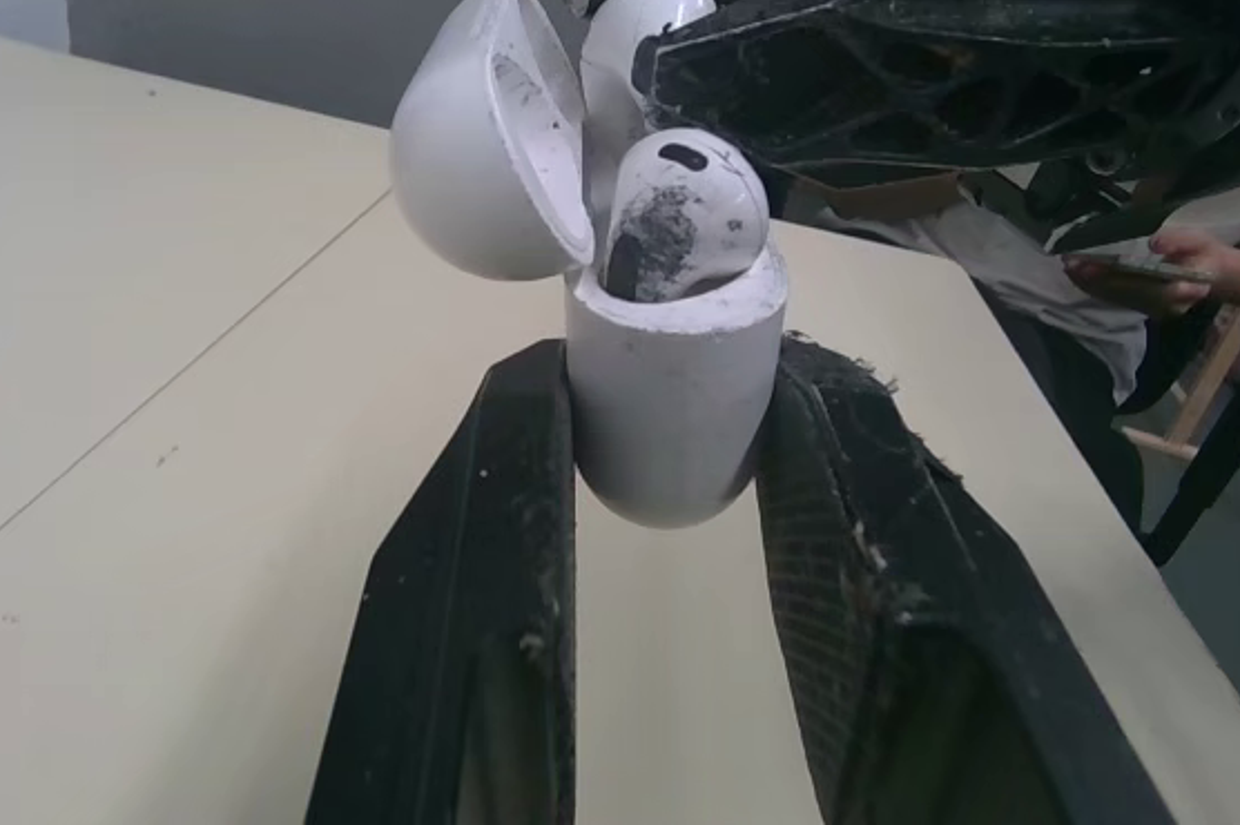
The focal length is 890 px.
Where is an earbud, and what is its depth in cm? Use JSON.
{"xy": [688, 210], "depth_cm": 7.4}
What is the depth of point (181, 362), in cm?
35.2
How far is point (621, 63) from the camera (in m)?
0.09
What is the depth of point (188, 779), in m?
0.20
